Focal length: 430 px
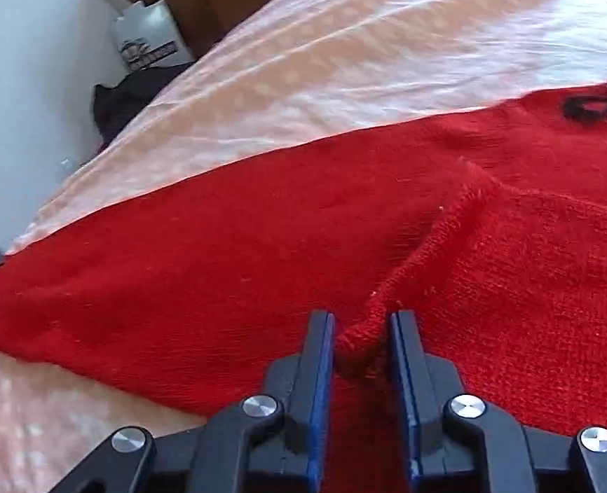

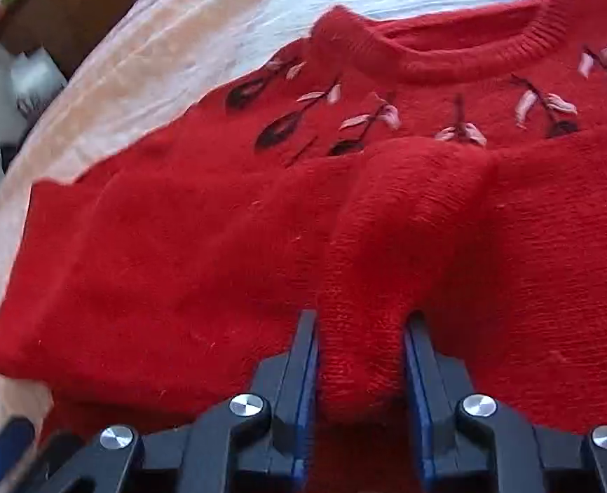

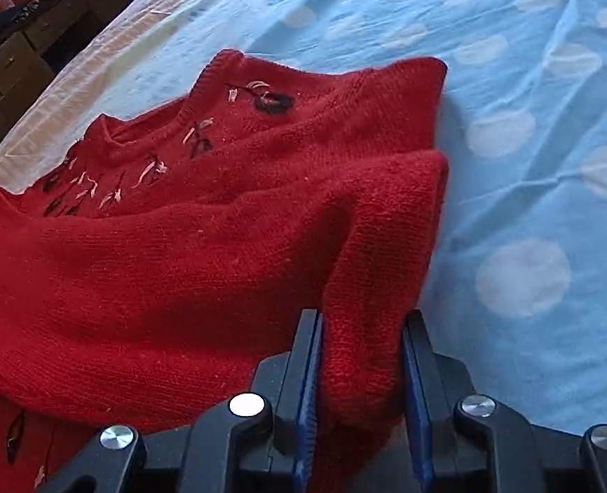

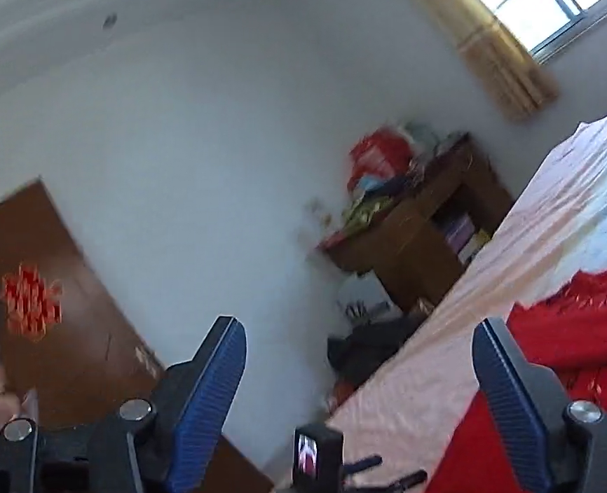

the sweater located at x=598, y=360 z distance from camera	0.431 m.
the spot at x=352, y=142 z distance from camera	2.867 m.
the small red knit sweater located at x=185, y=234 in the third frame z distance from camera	0.171 m.
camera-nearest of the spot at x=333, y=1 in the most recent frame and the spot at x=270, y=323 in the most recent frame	The spot at x=270, y=323 in the most recent frame.
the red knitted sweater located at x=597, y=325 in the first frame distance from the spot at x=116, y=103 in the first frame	1.716 m.
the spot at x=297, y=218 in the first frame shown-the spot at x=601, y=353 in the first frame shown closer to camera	The spot at x=601, y=353 in the first frame shown.
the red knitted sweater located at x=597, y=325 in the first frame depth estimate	0.101 m.
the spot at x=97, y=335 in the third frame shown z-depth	0.165 m.
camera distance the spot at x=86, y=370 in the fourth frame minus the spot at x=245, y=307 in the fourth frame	-0.617 m.
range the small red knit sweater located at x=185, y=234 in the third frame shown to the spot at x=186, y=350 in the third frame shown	0.049 m.
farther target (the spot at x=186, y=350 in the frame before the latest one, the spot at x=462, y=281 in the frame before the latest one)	The spot at x=186, y=350 in the frame before the latest one.
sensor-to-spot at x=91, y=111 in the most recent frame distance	2.260 m.
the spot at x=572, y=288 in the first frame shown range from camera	0.111 m.
